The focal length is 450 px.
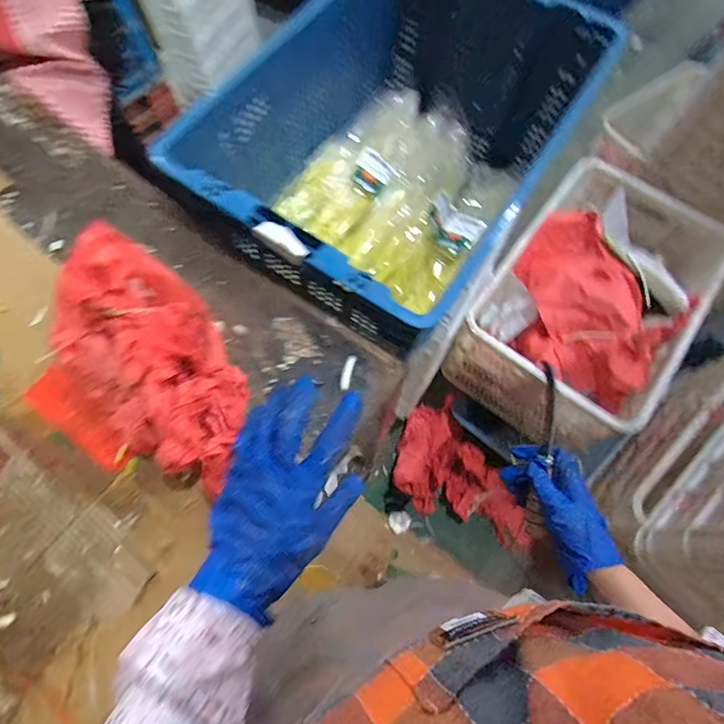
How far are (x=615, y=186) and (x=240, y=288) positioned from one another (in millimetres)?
1078

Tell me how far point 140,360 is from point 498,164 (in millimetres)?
792

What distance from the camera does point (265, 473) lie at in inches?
13.93

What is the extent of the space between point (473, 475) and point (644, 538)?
0.449 meters

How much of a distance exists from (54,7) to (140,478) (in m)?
0.730

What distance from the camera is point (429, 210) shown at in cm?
77.3

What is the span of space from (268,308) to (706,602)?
0.886 metres

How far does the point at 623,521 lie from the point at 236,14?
65.96 inches

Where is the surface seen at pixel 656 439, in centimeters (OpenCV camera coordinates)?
(69.2, 18.2, 104.9)

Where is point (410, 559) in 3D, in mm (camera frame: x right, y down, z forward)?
(131, 529, 1195)

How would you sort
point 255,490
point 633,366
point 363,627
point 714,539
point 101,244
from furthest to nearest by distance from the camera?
point 633,366 > point 714,539 > point 363,627 > point 101,244 > point 255,490

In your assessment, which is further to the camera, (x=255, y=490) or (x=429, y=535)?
(x=429, y=535)

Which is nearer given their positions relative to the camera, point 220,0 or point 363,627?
point 363,627

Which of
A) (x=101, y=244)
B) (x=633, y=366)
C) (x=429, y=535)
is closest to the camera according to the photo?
(x=101, y=244)

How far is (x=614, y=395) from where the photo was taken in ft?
3.265

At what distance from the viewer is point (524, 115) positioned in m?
0.797

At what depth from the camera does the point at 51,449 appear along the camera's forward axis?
1.474 feet

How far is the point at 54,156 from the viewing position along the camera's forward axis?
23.63 inches

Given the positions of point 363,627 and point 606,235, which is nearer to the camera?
point 363,627

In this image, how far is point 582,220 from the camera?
1.026 meters

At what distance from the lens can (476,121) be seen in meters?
0.844

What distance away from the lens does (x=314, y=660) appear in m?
0.499

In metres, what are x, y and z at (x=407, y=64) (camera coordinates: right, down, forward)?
(0.083, -0.546, 0.819)
